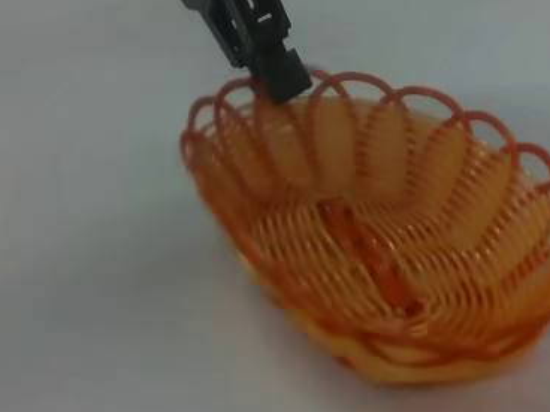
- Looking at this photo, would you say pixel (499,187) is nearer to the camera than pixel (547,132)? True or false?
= true
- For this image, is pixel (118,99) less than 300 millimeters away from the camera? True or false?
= false
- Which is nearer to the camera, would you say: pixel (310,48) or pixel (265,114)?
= pixel (265,114)
